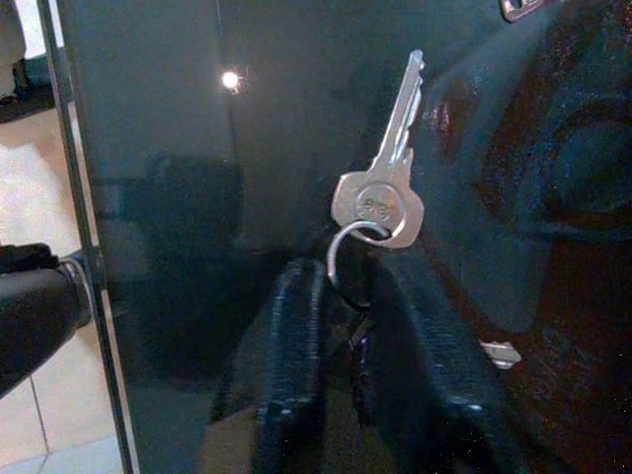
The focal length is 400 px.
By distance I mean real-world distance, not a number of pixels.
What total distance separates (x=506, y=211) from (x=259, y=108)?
0.077 m

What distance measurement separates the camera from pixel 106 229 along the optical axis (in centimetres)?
9.9

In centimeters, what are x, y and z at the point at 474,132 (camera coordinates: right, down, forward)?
(4.5, -2.9, 11.4)

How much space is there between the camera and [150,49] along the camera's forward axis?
3.78 inches

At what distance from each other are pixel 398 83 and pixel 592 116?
6.2 cm

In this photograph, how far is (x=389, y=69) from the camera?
106 mm

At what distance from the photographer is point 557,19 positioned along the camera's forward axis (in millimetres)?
112

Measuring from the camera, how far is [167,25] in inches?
3.79

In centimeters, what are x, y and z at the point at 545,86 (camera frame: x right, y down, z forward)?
(6.7, -4.2, 11.5)

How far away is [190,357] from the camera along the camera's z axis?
0.109 metres

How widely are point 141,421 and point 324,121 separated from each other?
9.6cm

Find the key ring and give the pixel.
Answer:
(348, 259)

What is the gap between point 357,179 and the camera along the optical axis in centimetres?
9.9

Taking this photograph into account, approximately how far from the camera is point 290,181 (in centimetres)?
10.8

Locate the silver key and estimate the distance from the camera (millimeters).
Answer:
(380, 194), 100 millimeters

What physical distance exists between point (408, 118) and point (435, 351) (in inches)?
2.57
